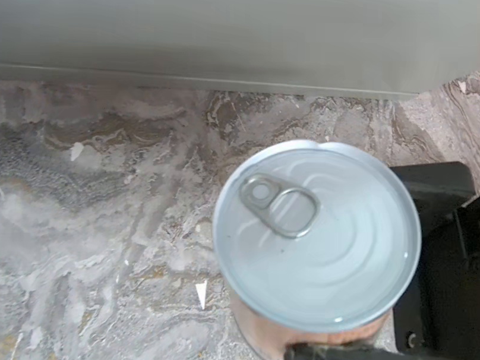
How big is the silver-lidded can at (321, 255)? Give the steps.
True span ≈ 7.5 cm
Edge pixels: (274, 145), (358, 340)
Span in pixels = √((358 - 274)² + (340 - 145)²) = 212 px
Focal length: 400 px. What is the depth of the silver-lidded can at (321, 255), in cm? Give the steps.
Depth = focal length · true span / span in pixels = 400 · 7.5 / 212 = 14.2 cm
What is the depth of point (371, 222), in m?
0.148
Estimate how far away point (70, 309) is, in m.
0.254
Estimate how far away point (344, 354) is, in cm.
13.6
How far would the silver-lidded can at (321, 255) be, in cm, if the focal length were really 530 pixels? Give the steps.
Depth = focal length · true span / span in pixels = 530 · 7.5 / 212 = 18.8 cm
